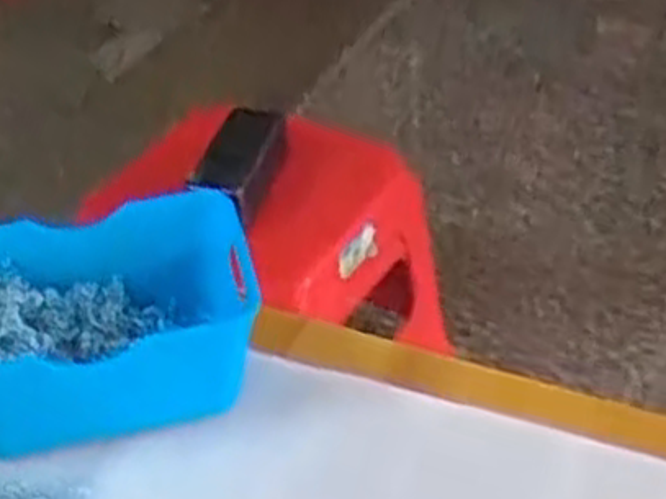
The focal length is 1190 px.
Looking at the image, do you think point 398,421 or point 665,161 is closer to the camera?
point 398,421

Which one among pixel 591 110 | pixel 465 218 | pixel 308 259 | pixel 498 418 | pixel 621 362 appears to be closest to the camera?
pixel 498 418

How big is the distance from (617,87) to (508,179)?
0.808ft

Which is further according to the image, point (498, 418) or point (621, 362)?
point (621, 362)

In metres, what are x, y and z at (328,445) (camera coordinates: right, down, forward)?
(-0.002, 0.090, 0.546)

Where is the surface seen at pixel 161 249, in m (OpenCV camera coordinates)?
(-0.085, 0.000, 0.589)

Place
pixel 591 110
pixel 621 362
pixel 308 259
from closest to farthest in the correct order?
pixel 308 259, pixel 621 362, pixel 591 110

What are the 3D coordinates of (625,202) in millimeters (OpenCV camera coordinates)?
(368, -60, 1502)

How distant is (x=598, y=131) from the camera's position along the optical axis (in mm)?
1704

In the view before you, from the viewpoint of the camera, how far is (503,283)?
1424mm

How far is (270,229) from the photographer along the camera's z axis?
112.4 centimetres

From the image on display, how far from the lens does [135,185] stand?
118.9 centimetres

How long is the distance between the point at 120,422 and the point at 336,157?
22.30 inches

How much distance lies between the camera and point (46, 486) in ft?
1.729

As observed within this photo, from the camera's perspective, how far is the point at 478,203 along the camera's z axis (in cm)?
145.9

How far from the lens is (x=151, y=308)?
0.596m

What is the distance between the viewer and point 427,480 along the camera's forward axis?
527 mm

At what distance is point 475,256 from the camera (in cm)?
143.5

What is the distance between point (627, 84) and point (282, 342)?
1161mm

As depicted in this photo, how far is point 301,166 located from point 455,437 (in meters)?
0.559

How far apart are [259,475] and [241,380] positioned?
47mm

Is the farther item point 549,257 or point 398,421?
point 549,257
